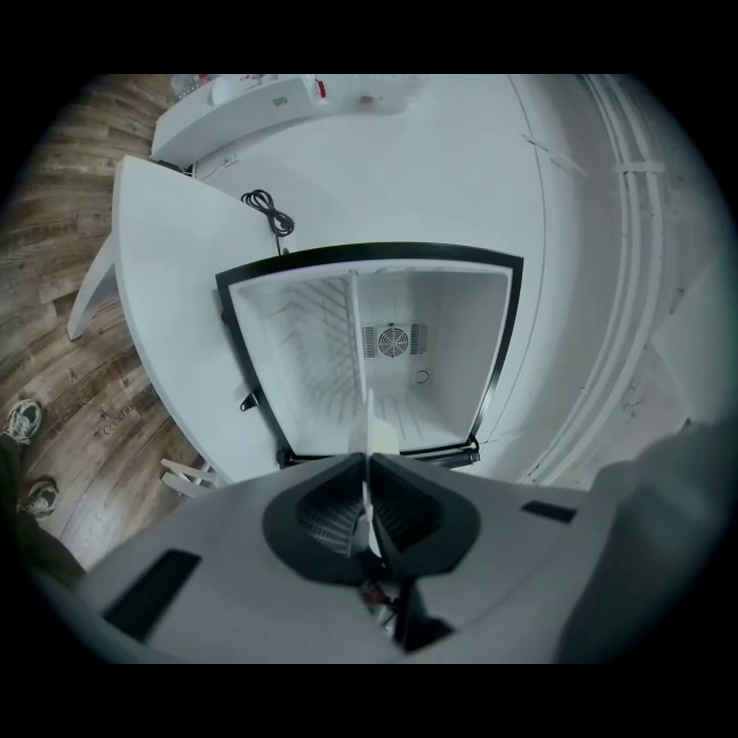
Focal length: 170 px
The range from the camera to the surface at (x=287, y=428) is 0.342 m.
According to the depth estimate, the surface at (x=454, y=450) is 0.365 m from the camera.
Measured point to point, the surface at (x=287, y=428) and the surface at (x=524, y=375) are 1.632 m apart.
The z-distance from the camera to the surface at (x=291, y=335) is 0.388 m.
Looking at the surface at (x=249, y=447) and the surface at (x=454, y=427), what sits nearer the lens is the surface at (x=249, y=447).
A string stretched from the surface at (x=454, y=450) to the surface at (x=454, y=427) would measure 0.057 m.
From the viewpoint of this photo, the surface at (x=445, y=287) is 0.378 m away.
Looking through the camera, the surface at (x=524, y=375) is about 1.127 m away.
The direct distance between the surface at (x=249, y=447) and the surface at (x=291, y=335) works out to 0.260 m.
